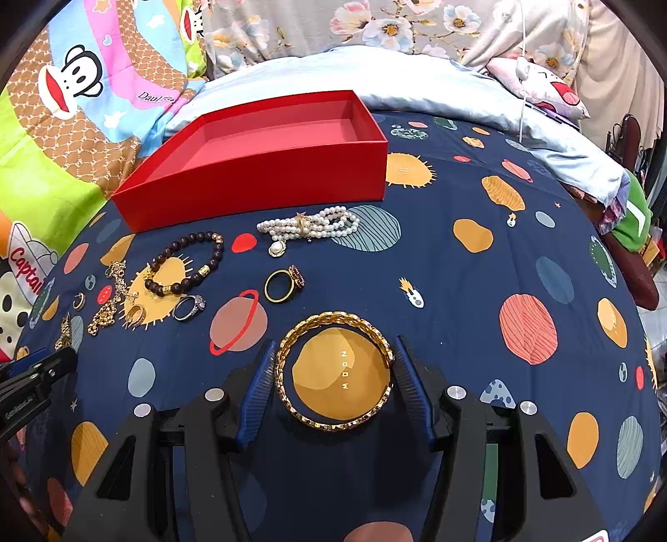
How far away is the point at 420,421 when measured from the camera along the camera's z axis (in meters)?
0.070

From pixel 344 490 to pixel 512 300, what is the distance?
0.142 metres

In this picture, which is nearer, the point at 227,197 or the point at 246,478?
the point at 246,478

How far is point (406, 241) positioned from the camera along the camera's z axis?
0.554 feet

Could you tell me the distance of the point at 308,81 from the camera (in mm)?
449

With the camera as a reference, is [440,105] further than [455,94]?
No

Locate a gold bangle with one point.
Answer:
(334, 375)

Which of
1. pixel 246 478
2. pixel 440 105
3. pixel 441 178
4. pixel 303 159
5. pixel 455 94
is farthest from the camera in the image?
pixel 455 94

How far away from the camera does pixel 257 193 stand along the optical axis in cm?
18.3

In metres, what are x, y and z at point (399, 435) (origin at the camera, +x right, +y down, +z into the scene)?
(0.028, 0.069, 0.097)

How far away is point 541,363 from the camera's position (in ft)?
0.351

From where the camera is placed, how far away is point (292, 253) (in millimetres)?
169

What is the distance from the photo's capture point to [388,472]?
0.087 metres

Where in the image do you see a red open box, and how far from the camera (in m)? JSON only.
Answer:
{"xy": [259, 167], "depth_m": 0.164}

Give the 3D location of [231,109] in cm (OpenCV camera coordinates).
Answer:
(-15.8, -26.3, 31.0)

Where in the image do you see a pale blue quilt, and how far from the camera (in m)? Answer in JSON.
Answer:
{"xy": [417, 92], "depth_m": 0.369}

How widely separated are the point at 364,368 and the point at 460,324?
58 millimetres

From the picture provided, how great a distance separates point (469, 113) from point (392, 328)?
44.2 centimetres

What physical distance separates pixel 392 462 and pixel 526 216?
228 millimetres

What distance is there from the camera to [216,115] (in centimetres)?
31.2

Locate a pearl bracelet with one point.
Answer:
(309, 227)

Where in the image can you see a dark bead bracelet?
(188, 267)
